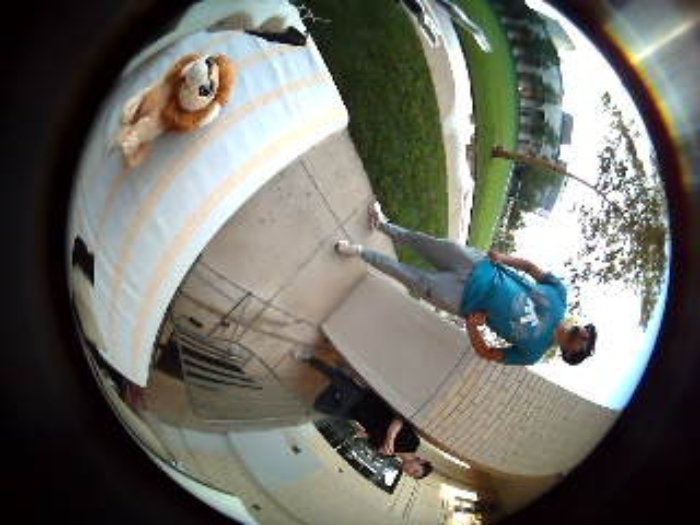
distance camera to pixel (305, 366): 159.4 centimeters.
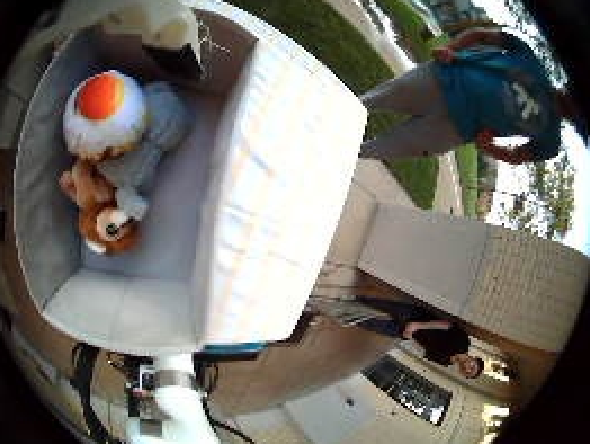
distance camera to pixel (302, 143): 33.4 centimeters.
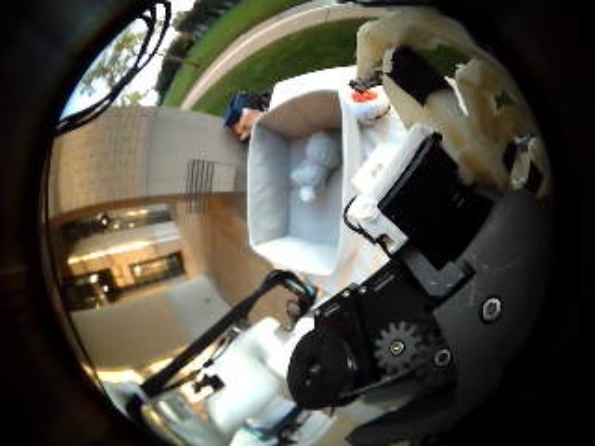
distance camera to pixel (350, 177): 21.9 centimeters.
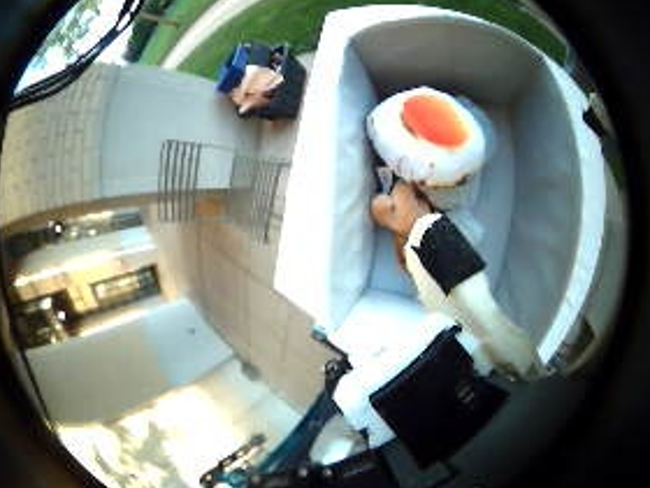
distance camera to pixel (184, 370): 210.0 centimeters.
